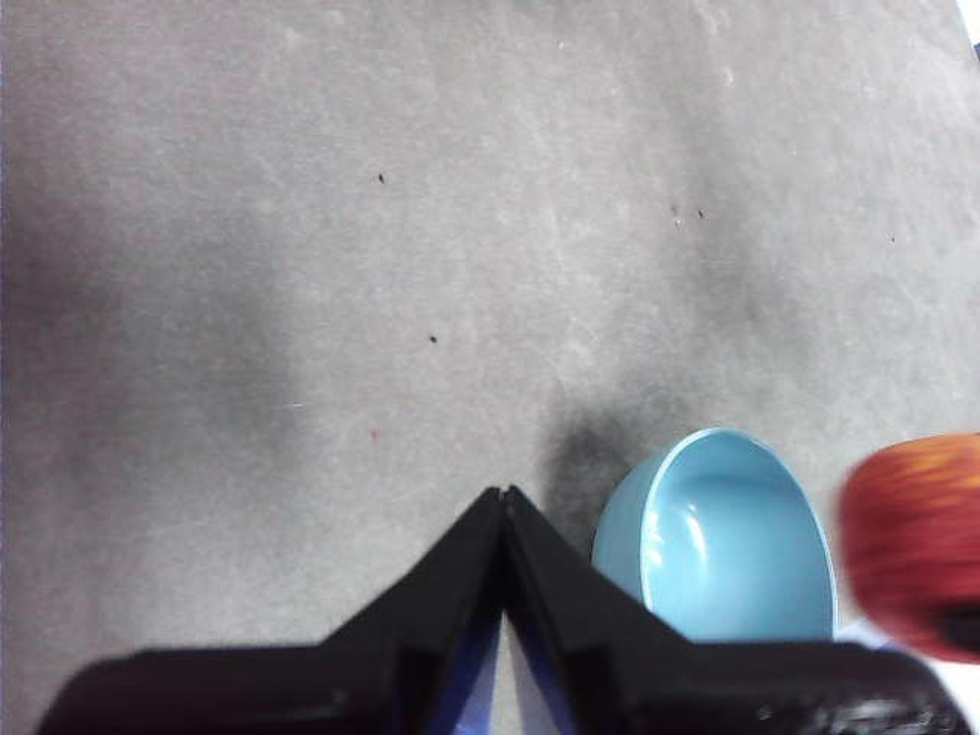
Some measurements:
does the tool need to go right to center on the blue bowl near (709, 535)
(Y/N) Y
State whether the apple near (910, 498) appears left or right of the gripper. right
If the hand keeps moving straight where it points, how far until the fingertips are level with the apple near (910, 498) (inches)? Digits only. 4.0
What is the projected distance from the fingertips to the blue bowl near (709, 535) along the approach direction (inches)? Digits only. 7.6
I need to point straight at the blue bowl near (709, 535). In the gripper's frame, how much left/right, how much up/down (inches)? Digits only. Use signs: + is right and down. [4.0, 5.1]
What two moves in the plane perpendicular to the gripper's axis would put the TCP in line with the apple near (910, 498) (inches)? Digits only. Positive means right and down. [5.4, 2.1]
